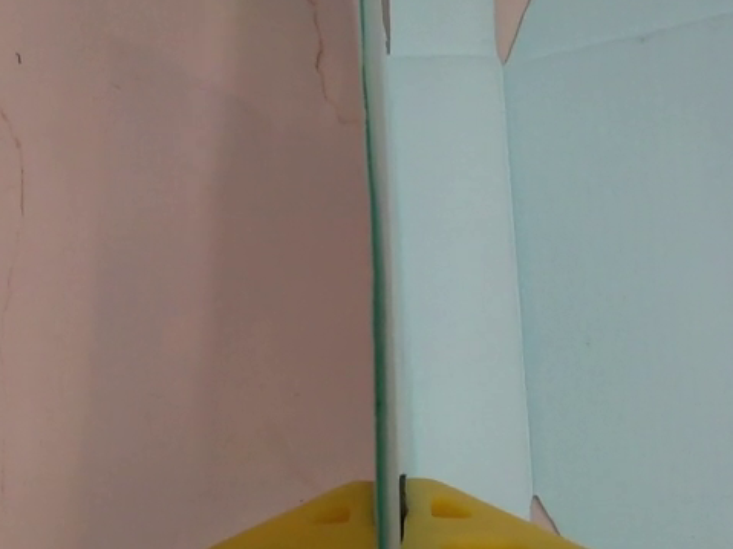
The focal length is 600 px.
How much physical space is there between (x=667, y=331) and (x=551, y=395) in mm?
39

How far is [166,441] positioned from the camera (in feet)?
0.82

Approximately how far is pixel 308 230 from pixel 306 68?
0.06 m

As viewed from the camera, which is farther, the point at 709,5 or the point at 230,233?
the point at 230,233

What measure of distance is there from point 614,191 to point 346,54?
109 millimetres

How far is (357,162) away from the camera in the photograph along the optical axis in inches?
8.66

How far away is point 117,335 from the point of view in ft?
0.87

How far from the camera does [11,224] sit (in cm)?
29.9

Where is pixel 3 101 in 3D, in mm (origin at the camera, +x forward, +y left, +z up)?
(307, 182, 87)

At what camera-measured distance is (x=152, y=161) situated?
0.26 meters

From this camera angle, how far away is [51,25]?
296 mm

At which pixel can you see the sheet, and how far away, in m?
[689, 308], 0.171 m

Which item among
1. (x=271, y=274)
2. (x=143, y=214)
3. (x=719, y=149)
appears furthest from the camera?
(x=143, y=214)

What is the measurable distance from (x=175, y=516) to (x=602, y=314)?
184mm

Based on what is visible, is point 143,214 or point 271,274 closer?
point 271,274

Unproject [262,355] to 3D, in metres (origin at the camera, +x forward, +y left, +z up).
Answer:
(0.232, 0.040, -0.031)

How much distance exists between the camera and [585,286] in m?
0.18

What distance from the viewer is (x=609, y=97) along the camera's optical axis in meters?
0.18
